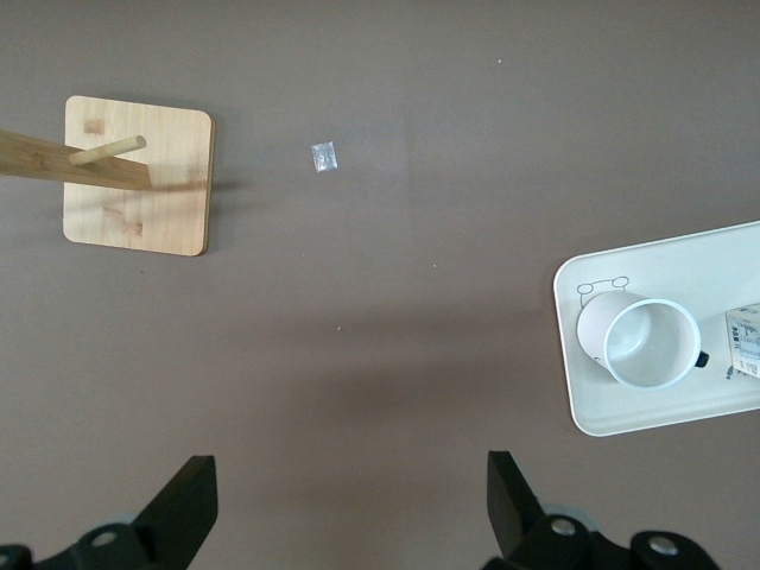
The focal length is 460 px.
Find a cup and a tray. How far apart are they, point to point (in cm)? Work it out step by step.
Cup: pixel (645, 339), depth ≈ 53.7 cm
Tray: pixel (705, 272), depth ≈ 52.4 cm
Offset in the image plane ≈ 10.0 cm
Depth offset = 53.7 - 52.4 = 1.3 cm
Straight-line distance = sqrt(offset in the image plane^2 + depth offset^2) = sqrt(10.0^2 + 1.3^2) = 10.1 cm
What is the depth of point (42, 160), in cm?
35.3
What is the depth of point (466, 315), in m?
0.537
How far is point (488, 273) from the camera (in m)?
0.530
